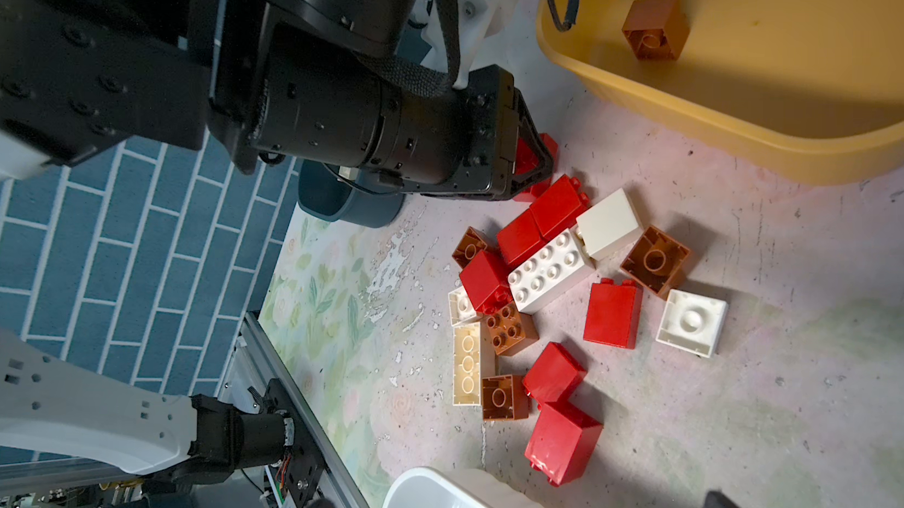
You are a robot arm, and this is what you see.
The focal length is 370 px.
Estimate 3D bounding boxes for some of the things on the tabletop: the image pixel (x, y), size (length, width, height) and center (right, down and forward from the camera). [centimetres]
white toy brick: [562, 263]; [6.4, 3.3, 2.2]; [7.7, 1.7, 28.0] cm
white toy brick: [475, 358]; [6.3, 3.4, 2.2]; [2.2, 9.1, 31.0] cm

